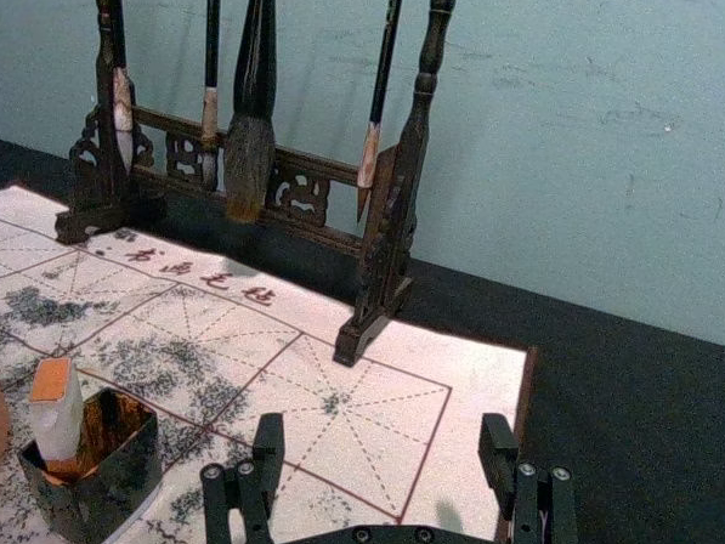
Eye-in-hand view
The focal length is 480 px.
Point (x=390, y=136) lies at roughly 420 mm from the camera.
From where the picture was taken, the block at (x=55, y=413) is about 143 mm away.
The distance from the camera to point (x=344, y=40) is 405 mm.
